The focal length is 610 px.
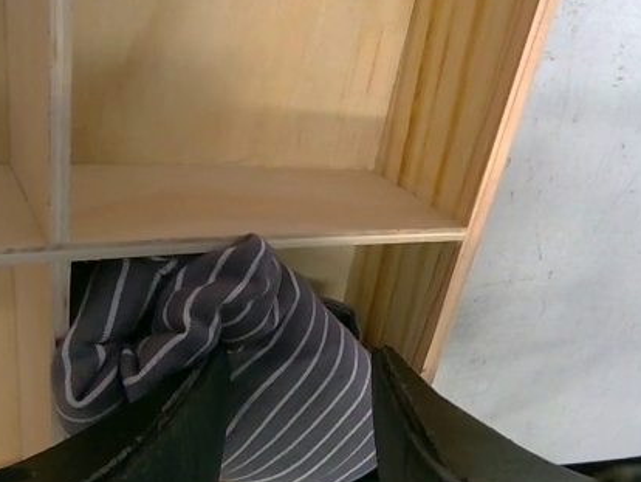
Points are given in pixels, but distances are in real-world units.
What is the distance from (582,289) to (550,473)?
10.67 inches

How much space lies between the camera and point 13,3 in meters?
0.124

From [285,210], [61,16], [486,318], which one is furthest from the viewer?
[486,318]

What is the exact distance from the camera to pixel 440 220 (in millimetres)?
174

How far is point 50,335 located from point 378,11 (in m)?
0.126

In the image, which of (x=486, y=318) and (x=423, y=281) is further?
(x=486, y=318)

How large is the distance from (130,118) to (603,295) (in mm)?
277

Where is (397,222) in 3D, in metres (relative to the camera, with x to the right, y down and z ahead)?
(0.021, -0.005, 0.164)

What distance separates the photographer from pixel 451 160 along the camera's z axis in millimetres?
176

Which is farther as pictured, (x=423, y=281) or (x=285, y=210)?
(x=423, y=281)

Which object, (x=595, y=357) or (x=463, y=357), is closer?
(x=463, y=357)

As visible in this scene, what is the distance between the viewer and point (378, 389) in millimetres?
126

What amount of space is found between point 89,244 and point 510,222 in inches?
7.56

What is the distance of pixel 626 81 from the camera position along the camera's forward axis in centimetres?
26.2

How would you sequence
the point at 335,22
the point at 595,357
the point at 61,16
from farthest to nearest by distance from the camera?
the point at 595,357 > the point at 335,22 > the point at 61,16

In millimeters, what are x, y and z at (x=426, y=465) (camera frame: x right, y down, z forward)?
(14, 29, 75)

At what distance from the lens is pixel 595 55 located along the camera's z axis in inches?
9.61

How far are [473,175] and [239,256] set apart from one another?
0.074 meters

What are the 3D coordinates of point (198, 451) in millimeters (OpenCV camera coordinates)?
(-22, 39, 109)

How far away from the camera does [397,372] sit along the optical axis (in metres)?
0.119

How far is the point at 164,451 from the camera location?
87 millimetres

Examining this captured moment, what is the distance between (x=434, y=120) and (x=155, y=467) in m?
0.132

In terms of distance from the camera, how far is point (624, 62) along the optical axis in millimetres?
256
